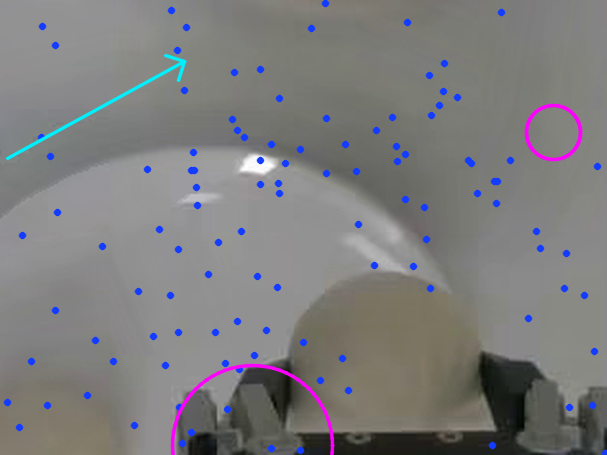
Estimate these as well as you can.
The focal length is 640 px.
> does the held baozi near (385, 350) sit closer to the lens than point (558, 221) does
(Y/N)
Y
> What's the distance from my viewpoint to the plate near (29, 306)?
32.8 centimetres
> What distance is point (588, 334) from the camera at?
43.0 centimetres
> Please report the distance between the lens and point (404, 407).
21.7 centimetres
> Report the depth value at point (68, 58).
34.7 centimetres
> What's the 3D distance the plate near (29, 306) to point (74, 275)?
2.5 centimetres
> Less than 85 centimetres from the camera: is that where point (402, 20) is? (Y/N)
Y
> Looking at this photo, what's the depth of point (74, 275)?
33.3 centimetres
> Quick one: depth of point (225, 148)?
33.5 centimetres
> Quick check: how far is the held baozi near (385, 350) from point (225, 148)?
15.4 centimetres
